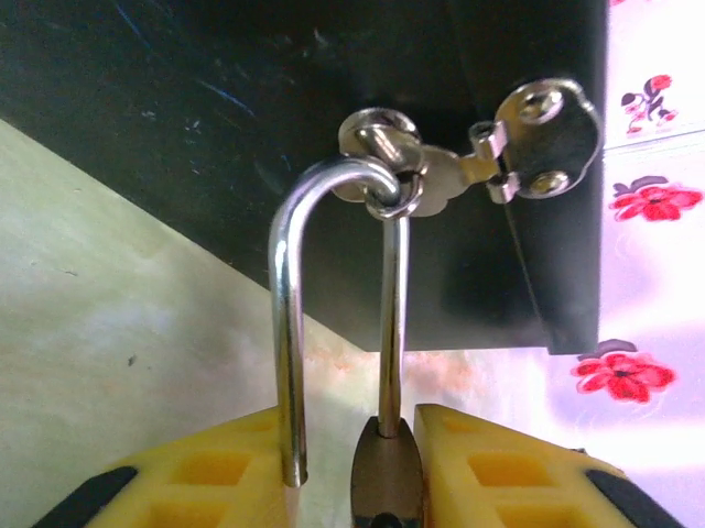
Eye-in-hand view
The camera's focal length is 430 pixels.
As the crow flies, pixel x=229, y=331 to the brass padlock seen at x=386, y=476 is 2.3 in.
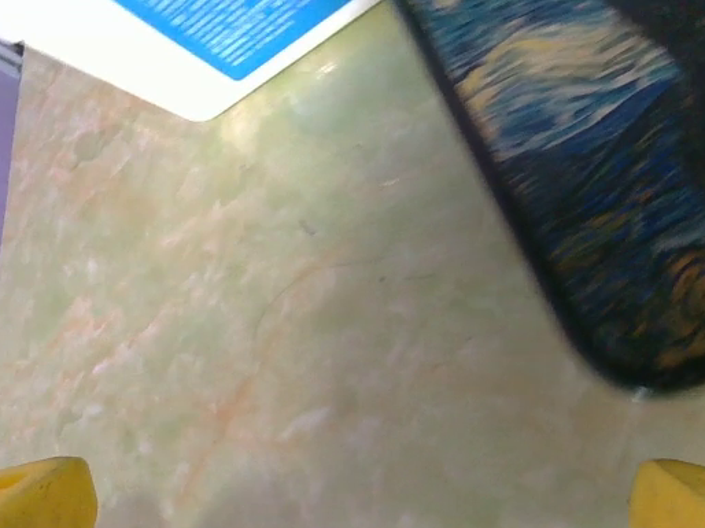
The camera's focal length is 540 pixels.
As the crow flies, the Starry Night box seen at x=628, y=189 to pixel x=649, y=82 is 0.8 in.
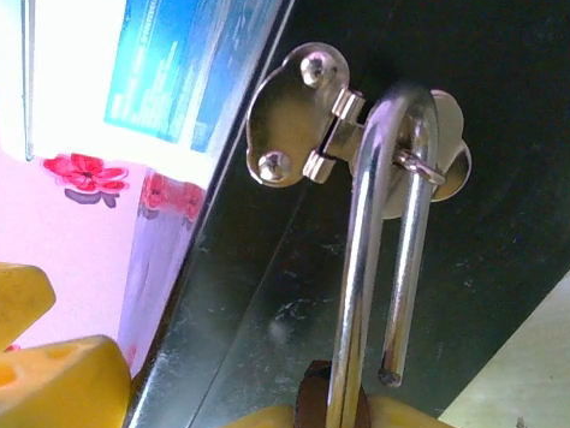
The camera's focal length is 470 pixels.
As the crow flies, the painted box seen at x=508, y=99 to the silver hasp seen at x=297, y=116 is 1.4 in.
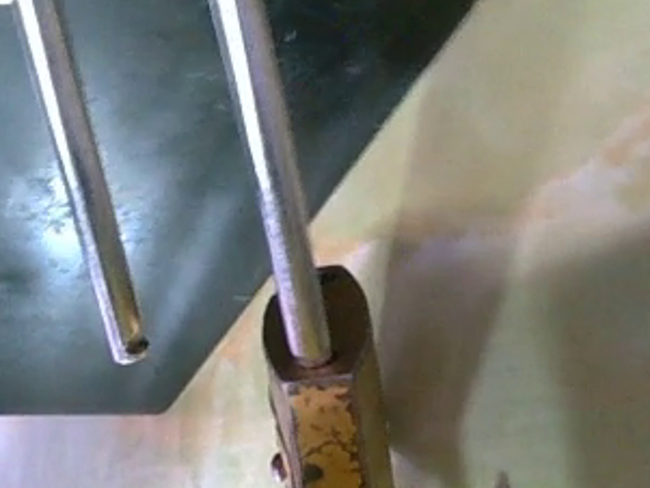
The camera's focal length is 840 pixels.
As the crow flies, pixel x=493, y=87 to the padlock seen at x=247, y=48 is 1.5 in.
